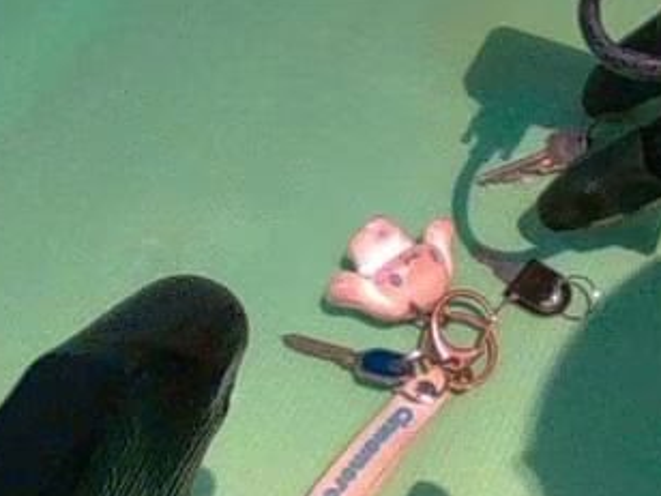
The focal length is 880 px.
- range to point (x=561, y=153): 34cm.
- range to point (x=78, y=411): 7cm.
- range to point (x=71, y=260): 32cm.
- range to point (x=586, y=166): 29cm.
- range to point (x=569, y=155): 34cm.
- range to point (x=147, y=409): 8cm.
